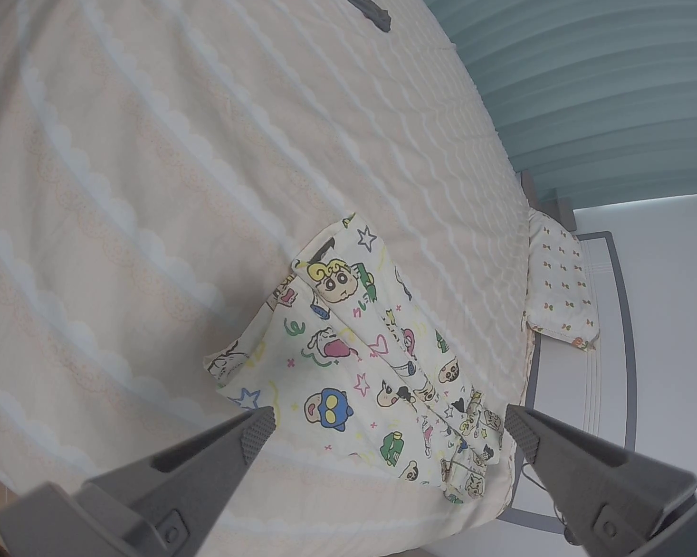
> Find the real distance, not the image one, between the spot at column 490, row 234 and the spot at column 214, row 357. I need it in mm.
649 millimeters
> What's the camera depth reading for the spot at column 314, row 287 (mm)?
213 millimeters
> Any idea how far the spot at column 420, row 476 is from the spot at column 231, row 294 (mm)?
347 millimeters
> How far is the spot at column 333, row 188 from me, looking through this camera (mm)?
259 millimeters
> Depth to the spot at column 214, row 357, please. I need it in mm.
161 millimeters
